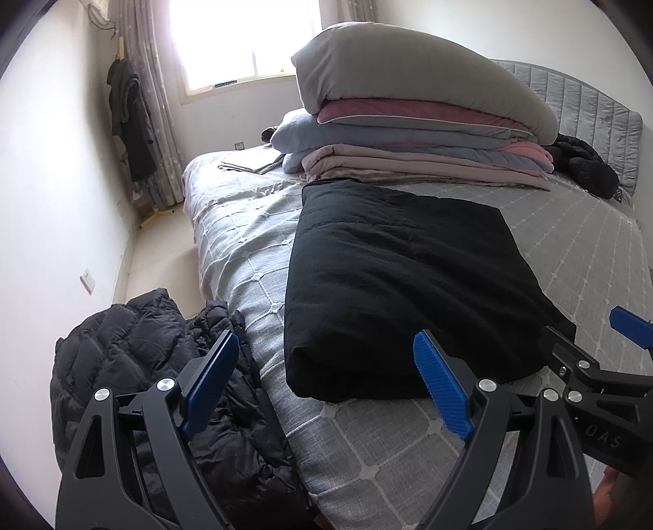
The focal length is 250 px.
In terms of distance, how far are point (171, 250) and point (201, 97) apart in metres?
1.620

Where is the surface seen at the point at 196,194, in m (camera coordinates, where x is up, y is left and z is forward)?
(0.249, 0.451, 0.780)

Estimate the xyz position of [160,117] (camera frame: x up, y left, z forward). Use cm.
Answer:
(134.7, 149.8, 163.0)

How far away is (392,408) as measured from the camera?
0.213 m

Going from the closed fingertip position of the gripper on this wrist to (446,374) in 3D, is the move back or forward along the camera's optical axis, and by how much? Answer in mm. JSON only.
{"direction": "back", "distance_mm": 52}

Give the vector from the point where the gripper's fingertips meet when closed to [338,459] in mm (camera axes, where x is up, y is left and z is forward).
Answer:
(-142, -12, 49)

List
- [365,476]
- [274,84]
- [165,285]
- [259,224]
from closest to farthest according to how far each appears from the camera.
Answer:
[365,476]
[259,224]
[165,285]
[274,84]

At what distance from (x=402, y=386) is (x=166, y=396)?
0.214 meters

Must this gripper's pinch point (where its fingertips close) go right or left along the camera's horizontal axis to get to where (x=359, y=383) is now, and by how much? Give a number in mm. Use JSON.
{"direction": "right", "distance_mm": 33}

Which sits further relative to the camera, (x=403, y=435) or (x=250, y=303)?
(x=250, y=303)

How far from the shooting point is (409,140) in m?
0.583

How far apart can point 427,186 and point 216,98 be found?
2.472m

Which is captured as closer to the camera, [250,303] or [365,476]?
[365,476]

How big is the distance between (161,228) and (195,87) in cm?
148.3

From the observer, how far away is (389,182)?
61.0 centimetres

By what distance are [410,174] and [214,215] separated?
0.524 meters

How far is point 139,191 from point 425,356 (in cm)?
253.6

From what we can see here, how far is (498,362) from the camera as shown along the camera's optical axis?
0.671 feet

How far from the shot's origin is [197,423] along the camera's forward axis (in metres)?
0.063

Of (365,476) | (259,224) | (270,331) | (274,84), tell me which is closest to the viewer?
(365,476)

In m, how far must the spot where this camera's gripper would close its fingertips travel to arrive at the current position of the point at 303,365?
0.090

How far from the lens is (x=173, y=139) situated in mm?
1901

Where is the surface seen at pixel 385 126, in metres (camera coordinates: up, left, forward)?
(0.355, -0.154, 0.559)

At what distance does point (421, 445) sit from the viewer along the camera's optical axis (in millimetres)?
178

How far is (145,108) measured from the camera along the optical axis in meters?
1.432

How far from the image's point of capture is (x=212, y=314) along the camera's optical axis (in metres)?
0.316

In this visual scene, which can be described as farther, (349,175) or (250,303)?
(349,175)
